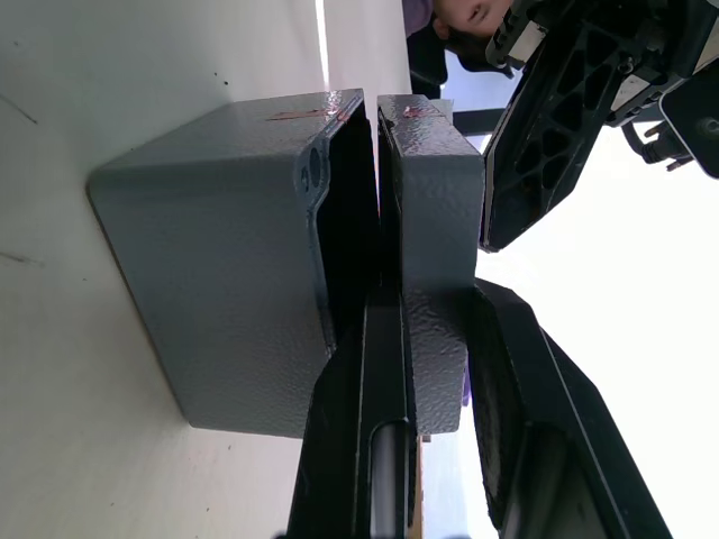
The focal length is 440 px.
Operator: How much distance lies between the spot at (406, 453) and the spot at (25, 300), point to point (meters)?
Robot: 0.059 meters
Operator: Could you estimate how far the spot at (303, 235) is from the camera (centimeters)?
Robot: 7.8 centimeters
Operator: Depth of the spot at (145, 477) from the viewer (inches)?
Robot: 3.6 inches
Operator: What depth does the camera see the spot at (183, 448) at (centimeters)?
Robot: 10.3 centimeters
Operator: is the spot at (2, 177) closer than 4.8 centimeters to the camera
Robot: no
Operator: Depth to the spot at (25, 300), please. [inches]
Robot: 2.5 inches
